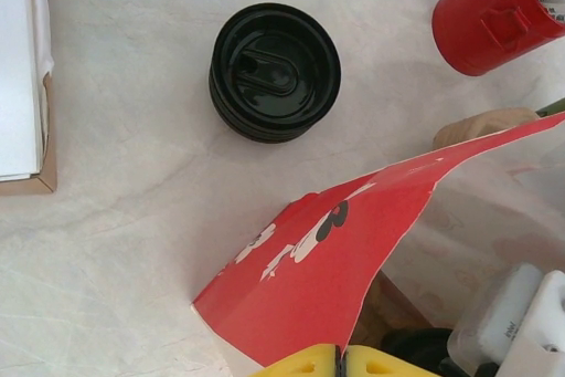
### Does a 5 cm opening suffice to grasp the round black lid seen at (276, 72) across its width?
no

